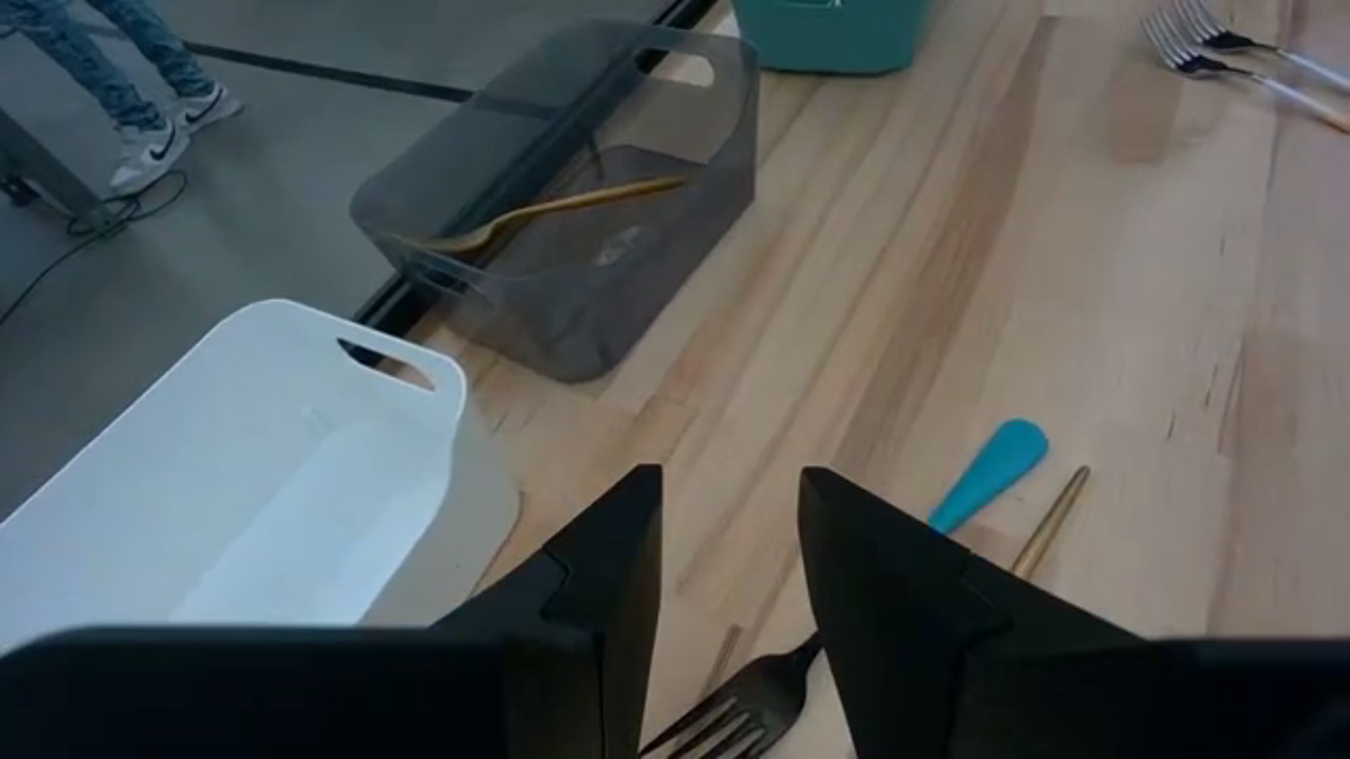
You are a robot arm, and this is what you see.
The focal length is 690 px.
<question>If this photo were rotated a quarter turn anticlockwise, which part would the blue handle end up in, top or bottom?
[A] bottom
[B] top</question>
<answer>[B]</answer>
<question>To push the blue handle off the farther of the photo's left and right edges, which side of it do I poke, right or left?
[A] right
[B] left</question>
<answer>[A]</answer>
